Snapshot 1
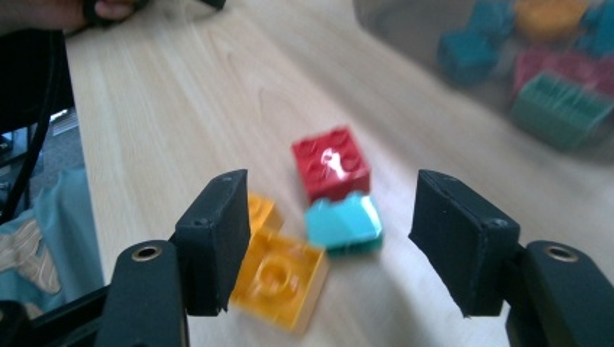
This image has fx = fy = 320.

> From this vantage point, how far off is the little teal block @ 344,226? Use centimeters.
13.5 centimeters
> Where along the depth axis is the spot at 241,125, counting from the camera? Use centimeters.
20.4 centimeters
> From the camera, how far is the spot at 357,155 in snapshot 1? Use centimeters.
14.8 centimeters
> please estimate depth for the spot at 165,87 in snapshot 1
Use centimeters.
24.4 centimeters
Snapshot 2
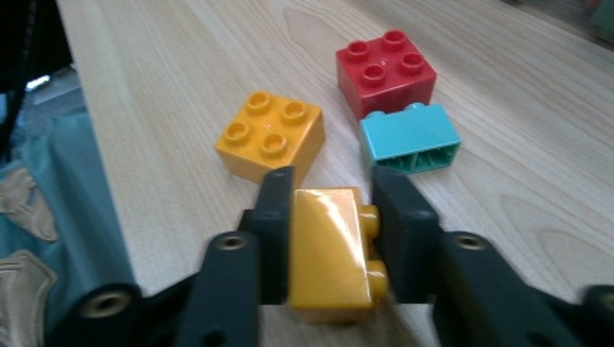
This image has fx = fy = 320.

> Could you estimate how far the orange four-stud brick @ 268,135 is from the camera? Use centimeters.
11.4 centimeters
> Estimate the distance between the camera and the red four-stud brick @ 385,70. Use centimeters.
12.6 centimeters
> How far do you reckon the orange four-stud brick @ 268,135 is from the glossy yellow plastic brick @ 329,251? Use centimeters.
5.3 centimeters
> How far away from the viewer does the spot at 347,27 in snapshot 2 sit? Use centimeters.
17.6 centimeters
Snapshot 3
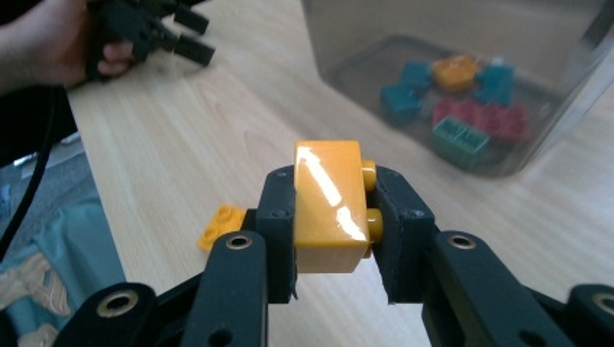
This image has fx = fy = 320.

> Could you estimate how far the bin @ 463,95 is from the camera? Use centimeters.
18.0 centimeters
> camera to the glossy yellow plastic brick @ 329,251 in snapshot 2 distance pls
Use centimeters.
7.6 centimeters
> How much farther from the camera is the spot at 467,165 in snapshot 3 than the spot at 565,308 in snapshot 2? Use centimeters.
15.2 centimeters
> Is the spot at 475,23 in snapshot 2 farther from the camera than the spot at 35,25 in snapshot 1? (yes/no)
No
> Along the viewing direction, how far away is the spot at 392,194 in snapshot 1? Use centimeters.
15.7 centimeters
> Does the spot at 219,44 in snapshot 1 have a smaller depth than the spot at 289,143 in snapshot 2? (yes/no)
No
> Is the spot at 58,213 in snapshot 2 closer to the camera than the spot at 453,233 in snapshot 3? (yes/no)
No
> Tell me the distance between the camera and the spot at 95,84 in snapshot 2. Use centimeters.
18.2 centimeters
